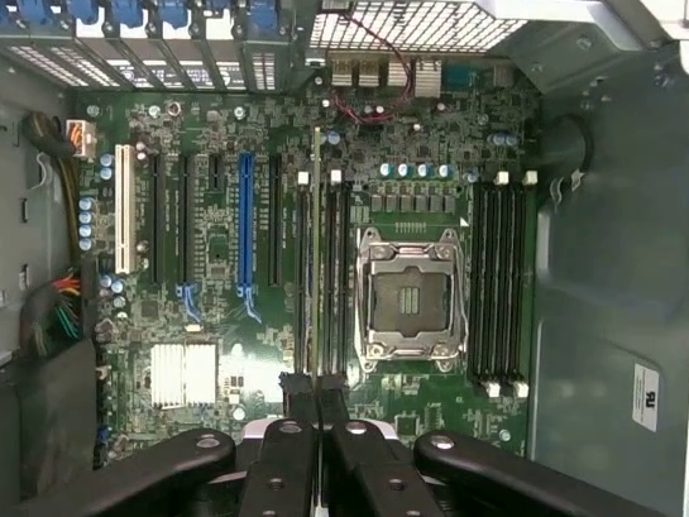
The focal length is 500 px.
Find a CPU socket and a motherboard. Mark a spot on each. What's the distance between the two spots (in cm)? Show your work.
CPU socket: at (410, 302), depth: about 35.1 cm
Motherboard: at (269, 234), depth: about 34.3 cm
Difference across the image: about 11.0 cm
Depth difference = 35.1 - 34.3 = 0.8 cm
Total distance = sqrt(difference across the image^2 + depth difference^2) = sqrt(11.0^2 + 0.8^2) = 11.0 cm
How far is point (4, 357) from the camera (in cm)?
25.8
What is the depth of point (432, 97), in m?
0.32
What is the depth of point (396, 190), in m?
0.35
